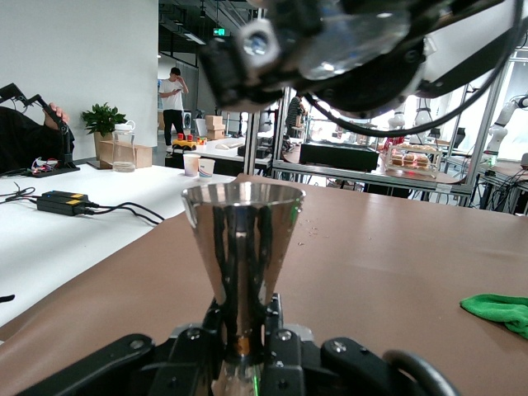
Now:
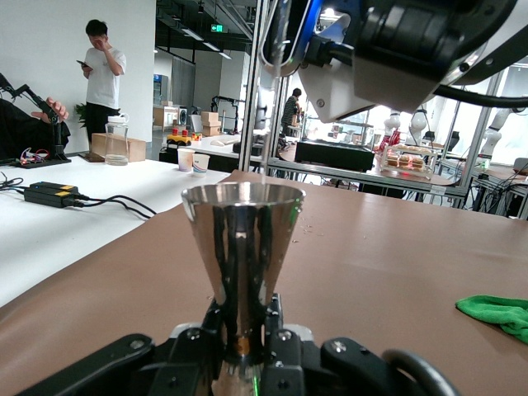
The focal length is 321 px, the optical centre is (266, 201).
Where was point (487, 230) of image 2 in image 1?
[493, 228]
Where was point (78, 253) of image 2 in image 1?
[91, 260]
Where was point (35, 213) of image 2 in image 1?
[47, 221]
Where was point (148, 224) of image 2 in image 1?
[156, 230]
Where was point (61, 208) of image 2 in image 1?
[72, 216]
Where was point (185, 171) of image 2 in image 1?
[191, 176]
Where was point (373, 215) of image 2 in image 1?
[378, 216]
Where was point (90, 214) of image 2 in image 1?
[100, 221]
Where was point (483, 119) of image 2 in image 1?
[487, 115]
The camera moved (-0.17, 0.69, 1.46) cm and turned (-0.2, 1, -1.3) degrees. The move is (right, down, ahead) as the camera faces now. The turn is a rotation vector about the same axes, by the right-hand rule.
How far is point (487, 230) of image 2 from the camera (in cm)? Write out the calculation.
Same point in image 1: (493, 228)
Lens distortion: small
Corrected for the turn = (493, 228) rotated by (0.2, -1, 1.3) degrees = (484, 232)
Disparity in x = 484 − 487 = -3 px, too small to triangulate
Depth ≈ 104.6 cm
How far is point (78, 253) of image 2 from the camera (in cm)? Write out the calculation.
Same point in image 1: (91, 260)
Lens distortion: small
Corrected for the turn = (91, 260) rotated by (0.2, -1, 1.3) degrees = (82, 255)
Disparity in x = 82 − 78 = 4 px, too small to triangulate
Depth ≈ 57.2 cm
